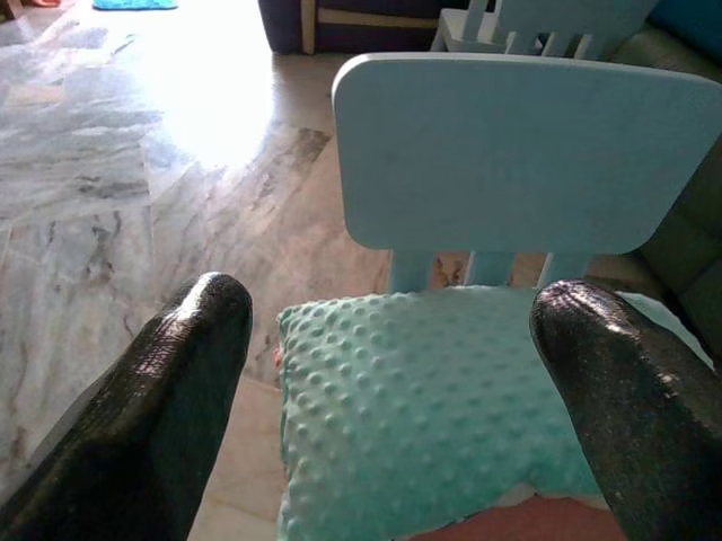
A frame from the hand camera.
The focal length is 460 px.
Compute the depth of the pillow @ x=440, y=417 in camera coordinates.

35.8 cm

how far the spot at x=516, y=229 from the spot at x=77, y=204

114.0 cm

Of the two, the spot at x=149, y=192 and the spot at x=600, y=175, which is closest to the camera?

the spot at x=600, y=175

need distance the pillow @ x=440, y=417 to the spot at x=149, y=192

112.8 cm

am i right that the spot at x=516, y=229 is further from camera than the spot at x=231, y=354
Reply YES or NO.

YES

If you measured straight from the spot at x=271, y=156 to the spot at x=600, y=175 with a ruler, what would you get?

108.9 cm

